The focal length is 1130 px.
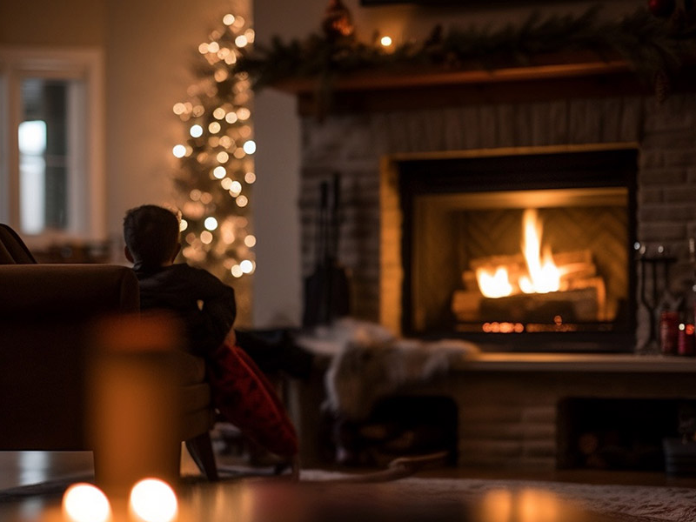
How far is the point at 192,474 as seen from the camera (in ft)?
12.2

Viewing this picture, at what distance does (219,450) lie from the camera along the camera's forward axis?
4.44 m

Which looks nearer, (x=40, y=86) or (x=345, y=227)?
(x=345, y=227)

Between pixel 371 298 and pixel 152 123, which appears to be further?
pixel 152 123

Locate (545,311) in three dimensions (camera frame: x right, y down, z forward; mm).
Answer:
(767, 198, 4385)

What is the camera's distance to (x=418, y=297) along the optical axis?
452 cm

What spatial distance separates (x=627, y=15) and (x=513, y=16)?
471 millimetres

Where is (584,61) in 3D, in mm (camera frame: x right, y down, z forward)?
(816, -690, 3890)

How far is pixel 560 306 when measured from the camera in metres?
4.36

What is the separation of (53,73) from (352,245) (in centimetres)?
395

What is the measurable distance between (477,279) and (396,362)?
71 centimetres

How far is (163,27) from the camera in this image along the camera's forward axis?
7701 mm

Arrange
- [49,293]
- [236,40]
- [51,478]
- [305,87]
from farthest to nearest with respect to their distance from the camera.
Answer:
[236,40]
[305,87]
[51,478]
[49,293]

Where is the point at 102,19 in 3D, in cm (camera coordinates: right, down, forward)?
(-168, -165, 776)

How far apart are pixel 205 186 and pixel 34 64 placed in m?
1.52

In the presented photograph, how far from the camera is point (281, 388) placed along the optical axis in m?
4.14

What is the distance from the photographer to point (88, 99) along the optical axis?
7684mm

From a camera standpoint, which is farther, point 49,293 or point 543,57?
point 543,57

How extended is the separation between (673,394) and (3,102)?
204 inches

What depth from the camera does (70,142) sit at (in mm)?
7717

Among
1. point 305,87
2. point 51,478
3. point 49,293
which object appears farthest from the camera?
point 305,87

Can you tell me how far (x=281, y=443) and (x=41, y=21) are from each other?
5169mm

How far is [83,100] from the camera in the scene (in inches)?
303
